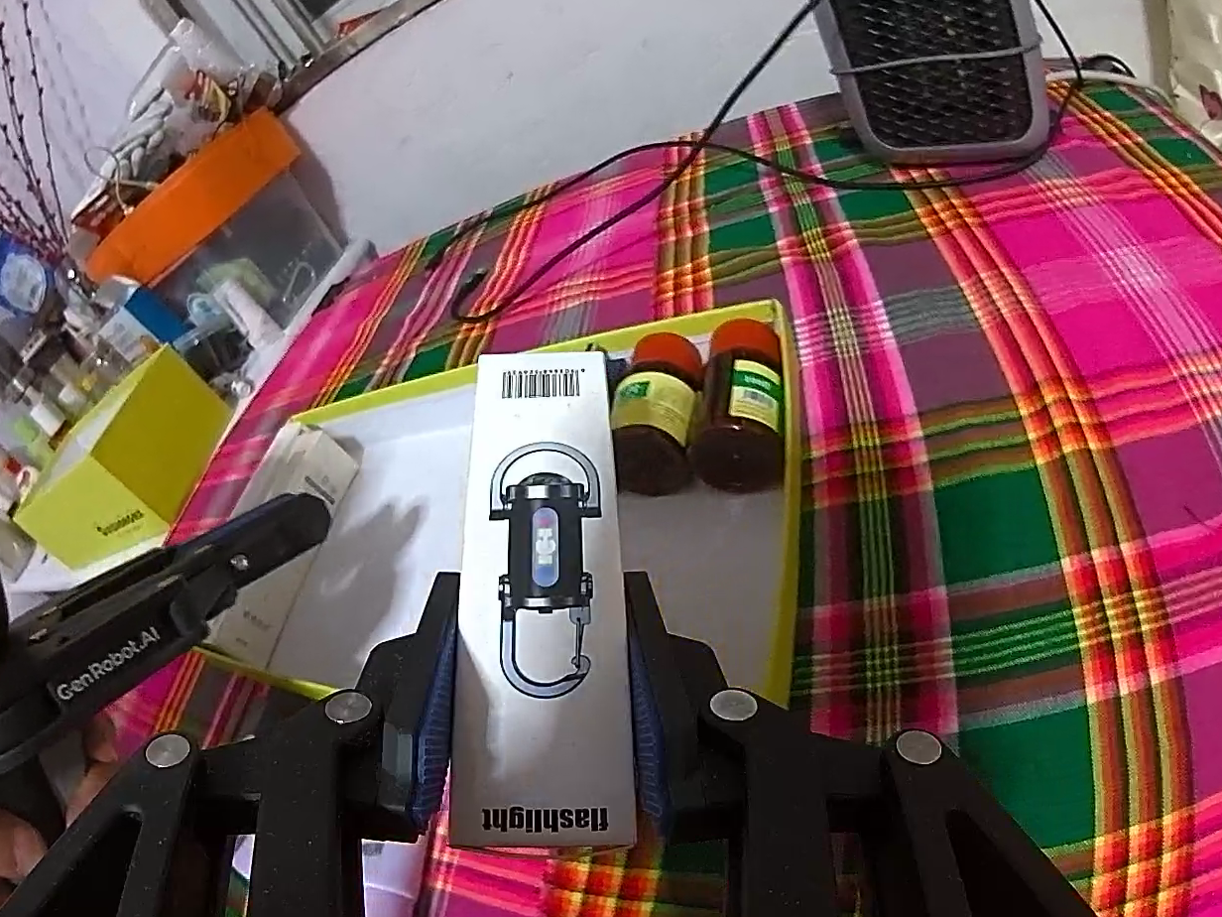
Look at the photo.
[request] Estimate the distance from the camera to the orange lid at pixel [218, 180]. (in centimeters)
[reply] 51.7 centimeters
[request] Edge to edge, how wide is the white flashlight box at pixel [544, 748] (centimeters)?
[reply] 2.9 centimeters
